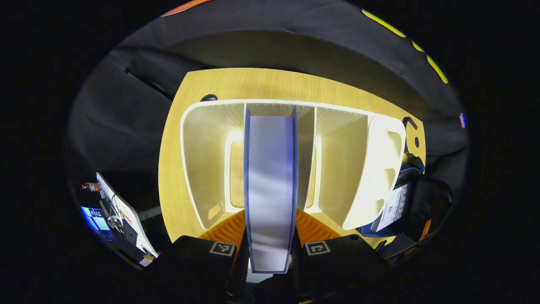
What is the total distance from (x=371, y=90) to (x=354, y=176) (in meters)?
0.39

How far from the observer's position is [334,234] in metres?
0.08

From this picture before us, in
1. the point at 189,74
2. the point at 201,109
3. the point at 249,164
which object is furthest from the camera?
the point at 189,74

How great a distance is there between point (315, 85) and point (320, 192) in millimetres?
335

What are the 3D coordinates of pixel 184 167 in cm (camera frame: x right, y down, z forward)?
(-11.1, 2.0, 14.8)

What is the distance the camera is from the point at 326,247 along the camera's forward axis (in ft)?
0.19

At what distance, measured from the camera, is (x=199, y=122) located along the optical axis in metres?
0.16

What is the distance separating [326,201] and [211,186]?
0.25 metres

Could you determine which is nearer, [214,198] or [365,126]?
[365,126]

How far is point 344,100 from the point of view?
327 millimetres

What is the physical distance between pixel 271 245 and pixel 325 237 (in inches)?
2.02

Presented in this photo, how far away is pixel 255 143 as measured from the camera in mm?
110

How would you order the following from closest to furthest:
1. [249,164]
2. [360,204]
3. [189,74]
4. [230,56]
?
[249,164]
[360,204]
[230,56]
[189,74]

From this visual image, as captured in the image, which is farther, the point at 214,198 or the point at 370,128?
the point at 214,198

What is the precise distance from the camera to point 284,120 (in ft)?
0.36

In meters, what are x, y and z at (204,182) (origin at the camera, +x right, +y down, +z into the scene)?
(-0.109, 0.054, 0.201)

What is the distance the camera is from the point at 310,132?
15.5 cm

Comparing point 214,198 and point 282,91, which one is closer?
point 214,198

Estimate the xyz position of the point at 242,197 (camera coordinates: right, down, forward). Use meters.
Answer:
(-0.064, 0.119, 0.301)

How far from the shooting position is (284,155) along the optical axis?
109mm

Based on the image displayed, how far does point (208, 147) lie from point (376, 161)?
0.27 metres

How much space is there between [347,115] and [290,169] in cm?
12.0

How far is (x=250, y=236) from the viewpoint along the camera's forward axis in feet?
0.32
